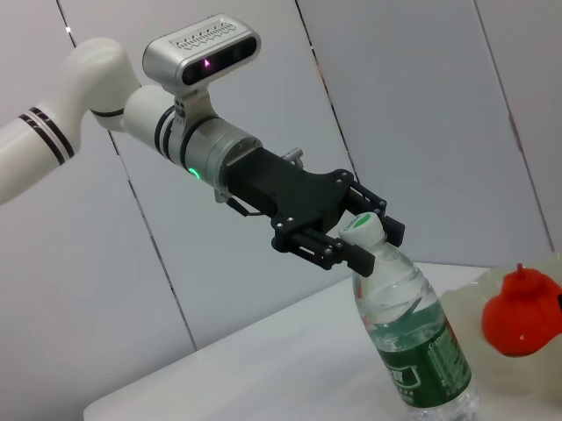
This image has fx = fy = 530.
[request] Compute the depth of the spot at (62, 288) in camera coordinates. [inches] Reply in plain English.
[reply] Roughly 34.6 inches from the viewpoint.
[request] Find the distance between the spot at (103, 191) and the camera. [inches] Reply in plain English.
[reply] Approximately 35.6 inches.
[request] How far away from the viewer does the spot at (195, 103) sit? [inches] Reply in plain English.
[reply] About 17.7 inches.
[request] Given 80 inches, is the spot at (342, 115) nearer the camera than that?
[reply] Yes
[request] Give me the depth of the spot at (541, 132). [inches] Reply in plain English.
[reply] Estimated at 25.1 inches.
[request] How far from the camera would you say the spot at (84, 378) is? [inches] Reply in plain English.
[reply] 34.7 inches from the camera.
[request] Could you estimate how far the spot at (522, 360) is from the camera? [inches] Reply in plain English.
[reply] Depth: 17.7 inches.
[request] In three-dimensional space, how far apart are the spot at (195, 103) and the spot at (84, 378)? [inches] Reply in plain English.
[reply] It comes to 24.4 inches.
